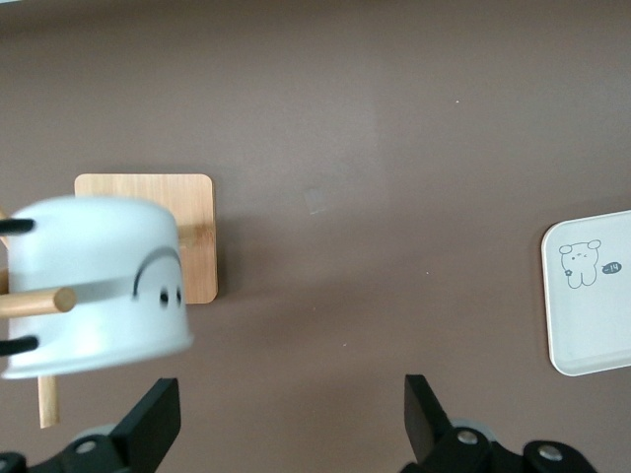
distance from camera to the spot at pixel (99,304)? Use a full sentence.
The estimated depth of the spot at pixel (99,304) from the camera is 18.4 cm.
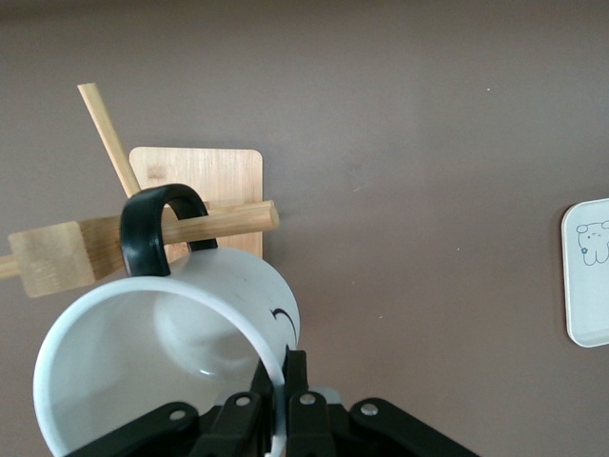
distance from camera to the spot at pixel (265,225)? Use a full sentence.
The estimated depth of the spot at pixel (265,225) from the camera is 14.7 cm.
